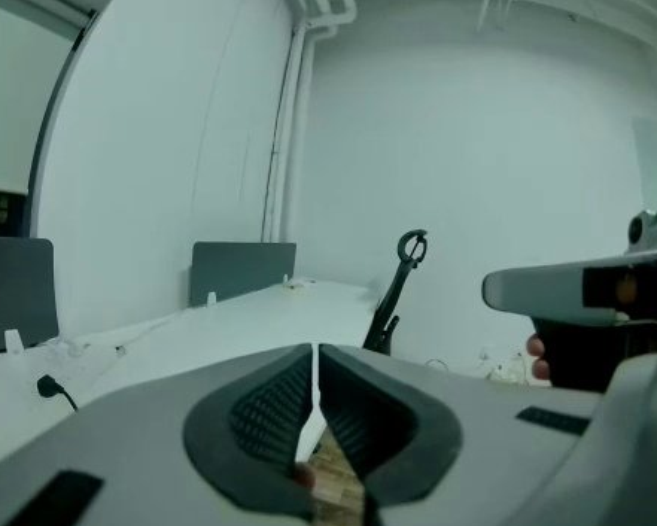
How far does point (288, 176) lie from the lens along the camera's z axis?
1465 millimetres

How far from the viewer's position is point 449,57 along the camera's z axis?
126.5 cm

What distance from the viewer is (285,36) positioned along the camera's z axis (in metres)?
1.131

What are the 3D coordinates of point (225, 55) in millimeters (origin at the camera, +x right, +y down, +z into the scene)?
(-473, -952, 734)

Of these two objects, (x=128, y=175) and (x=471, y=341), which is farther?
(x=471, y=341)

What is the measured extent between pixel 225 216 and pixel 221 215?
0.035 meters

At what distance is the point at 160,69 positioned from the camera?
1.607 ft

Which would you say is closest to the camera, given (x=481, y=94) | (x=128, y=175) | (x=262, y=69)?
(x=128, y=175)

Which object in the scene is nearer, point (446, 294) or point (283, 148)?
point (283, 148)

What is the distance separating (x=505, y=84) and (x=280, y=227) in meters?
2.064

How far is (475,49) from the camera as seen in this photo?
119.5cm

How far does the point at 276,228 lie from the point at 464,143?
1.414 m

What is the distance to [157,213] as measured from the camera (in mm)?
645

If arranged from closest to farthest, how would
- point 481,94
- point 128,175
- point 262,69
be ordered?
1. point 128,175
2. point 262,69
3. point 481,94

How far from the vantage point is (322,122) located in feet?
5.010

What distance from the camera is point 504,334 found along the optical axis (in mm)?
1370

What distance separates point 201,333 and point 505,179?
1.898 m

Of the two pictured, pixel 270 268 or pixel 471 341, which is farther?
pixel 471 341

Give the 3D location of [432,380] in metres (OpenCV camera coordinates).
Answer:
(0.041, 0.047, 0.082)

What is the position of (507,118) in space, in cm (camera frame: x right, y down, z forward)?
(133.4, -101.7, 121.9)

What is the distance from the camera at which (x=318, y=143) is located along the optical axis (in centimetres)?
154.6

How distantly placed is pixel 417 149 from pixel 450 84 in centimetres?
64.3

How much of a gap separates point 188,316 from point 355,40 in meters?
2.344
